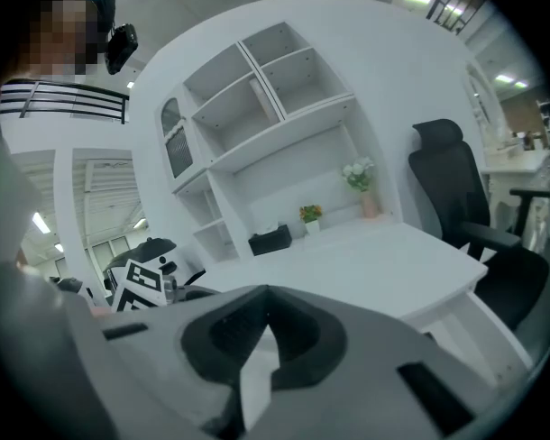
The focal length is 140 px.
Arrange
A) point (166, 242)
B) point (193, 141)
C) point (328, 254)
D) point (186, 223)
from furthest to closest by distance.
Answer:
point (166, 242)
point (186, 223)
point (193, 141)
point (328, 254)

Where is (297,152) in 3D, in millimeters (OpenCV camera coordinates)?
(120, -362, 687)

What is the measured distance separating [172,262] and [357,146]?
1.35 metres

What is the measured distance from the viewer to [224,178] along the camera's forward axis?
0.69 m

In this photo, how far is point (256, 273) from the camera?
512mm

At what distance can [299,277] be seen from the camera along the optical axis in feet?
1.27

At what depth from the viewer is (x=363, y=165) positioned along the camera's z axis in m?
0.47

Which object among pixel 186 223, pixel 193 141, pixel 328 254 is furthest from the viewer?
pixel 186 223

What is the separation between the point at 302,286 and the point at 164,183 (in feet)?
4.38

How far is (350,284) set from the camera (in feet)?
0.90

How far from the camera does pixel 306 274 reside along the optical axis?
387 millimetres

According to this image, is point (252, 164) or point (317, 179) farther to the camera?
point (252, 164)

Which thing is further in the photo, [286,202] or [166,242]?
[166,242]

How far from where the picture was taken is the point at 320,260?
43.7cm

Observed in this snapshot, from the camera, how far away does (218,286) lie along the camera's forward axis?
498 mm

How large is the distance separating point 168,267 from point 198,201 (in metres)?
0.52

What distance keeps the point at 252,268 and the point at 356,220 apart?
1.798 feet

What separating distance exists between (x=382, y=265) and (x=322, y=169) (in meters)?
0.55

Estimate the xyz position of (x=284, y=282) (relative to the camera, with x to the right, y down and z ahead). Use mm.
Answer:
(29, 188, 387)

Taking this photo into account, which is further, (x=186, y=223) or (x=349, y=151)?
(x=186, y=223)

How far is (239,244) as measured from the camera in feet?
2.10

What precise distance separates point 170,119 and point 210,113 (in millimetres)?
263

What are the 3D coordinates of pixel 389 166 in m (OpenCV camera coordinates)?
(0.413, -0.192, 0.388)
